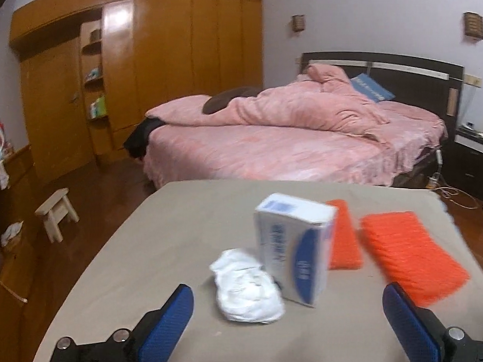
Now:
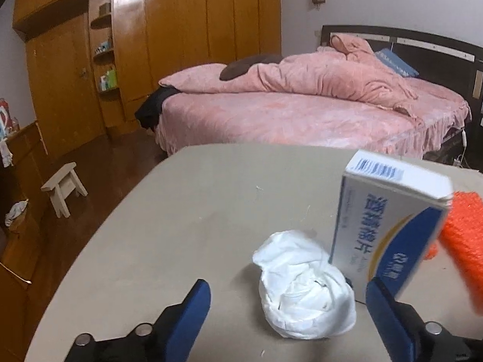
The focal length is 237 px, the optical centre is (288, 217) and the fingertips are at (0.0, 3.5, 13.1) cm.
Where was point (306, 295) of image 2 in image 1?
[243, 290]
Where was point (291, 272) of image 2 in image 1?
[235, 275]
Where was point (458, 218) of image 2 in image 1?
[385, 234]
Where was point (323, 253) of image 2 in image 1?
[256, 263]
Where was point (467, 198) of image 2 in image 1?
[400, 217]
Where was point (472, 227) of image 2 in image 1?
[399, 241]
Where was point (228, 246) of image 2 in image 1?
[199, 262]
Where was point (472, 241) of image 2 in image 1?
[397, 253]
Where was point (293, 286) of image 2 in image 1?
[235, 284]
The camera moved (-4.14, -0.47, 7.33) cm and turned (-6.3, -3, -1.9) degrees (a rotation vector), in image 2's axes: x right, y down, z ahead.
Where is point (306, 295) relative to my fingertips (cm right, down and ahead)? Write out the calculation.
In image 1: (243, 290)
Lens distortion: too large to triangulate
Depth by eye ≈ 13.7 cm
Right of the camera ≈ 1.1 cm
Down from the camera ≈ 4.7 cm
From the fingertips = (right, down, depth) - fingertips = (1.1, 4.7, 13.7) - (0.0, 3.5, 13.1) = (1.1, 1.2, 0.6) cm
Would closing now pinch that exact spot? maybe
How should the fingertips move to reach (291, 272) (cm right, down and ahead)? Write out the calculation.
In image 1: (235, 275)
Lens distortion: too large to triangulate
Depth by eye ≈ 14.3 cm
Right of the camera = (x - centre x) * depth / focal length = (291 - 288) * 14.3 / 237 = 0.2 cm
Down from the camera = (y - centre y) * depth / focal length = (272 - 217) * 14.3 / 237 = 3.3 cm
From the fingertips = (right, down, depth) - fingertips = (0.2, 3.3, 14.3) - (0.0, 3.5, 13.1) = (0.2, -0.2, 1.2) cm
Would closing now pinch that exact spot? maybe
